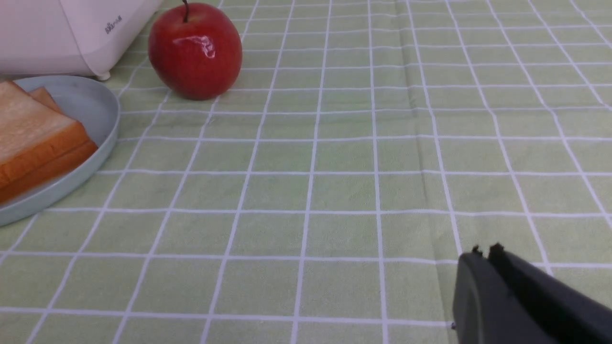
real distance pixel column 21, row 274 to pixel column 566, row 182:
364 mm.
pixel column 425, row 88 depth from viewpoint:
399 mm.
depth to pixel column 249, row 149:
350 mm.
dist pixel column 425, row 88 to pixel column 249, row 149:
173 mm.
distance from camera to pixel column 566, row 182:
302 mm.
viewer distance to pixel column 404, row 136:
350 mm.
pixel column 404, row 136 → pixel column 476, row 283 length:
266 mm.
